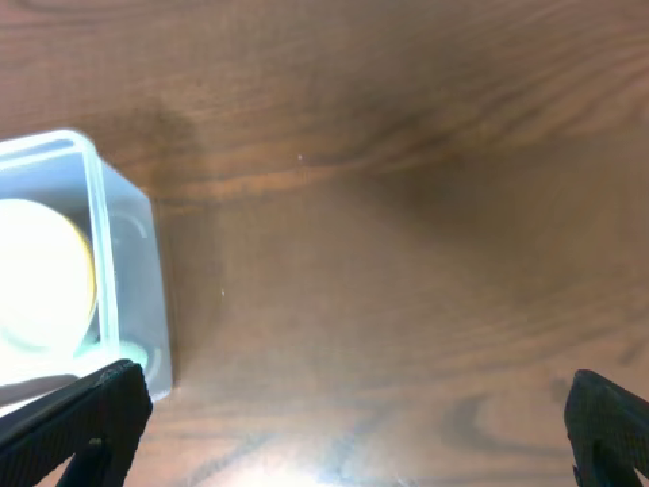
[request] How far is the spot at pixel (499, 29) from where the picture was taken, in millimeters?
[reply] Estimated at 368 mm.
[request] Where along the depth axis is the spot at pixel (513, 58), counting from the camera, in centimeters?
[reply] Somewhere near 36.1 cm.
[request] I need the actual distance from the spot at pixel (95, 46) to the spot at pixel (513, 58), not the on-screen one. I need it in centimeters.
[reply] 37.5 cm or so.
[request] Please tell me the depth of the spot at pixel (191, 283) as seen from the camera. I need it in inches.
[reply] The spot at pixel (191, 283) sits about 14.0 in away.
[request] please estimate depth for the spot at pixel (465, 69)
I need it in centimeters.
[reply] 36.4 cm from the camera.
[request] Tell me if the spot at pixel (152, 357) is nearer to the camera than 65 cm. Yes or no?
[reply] Yes
